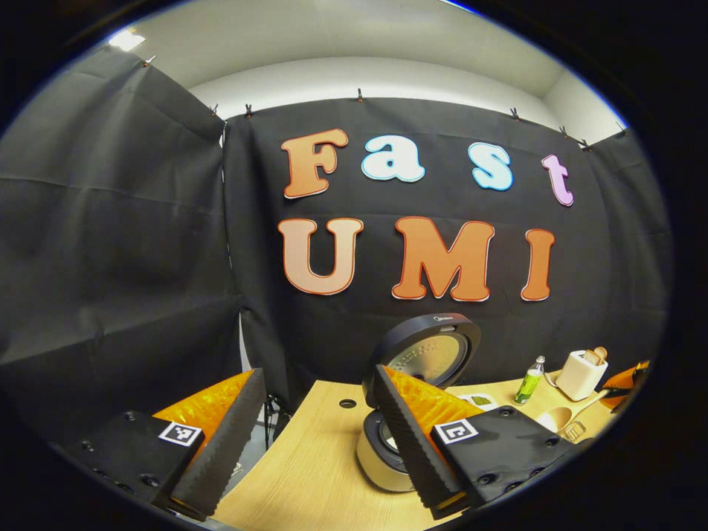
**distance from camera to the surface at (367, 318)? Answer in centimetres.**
86.2 centimetres

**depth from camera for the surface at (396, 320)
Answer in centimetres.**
83.8 centimetres

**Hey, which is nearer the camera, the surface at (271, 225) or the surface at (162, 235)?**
the surface at (162, 235)

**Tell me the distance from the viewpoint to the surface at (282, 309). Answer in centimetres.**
99.7 centimetres

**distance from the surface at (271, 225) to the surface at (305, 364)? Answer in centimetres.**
72.9 centimetres

